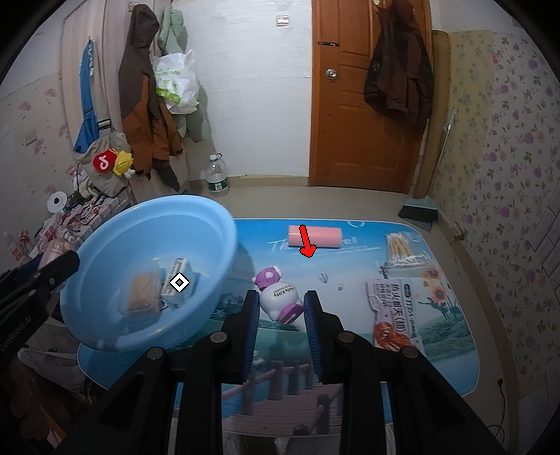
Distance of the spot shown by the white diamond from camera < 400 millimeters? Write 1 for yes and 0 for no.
1
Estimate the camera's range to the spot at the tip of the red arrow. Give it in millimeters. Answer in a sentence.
That's 340 millimeters.
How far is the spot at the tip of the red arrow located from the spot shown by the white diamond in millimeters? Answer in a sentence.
They're about 200 millimeters apart.
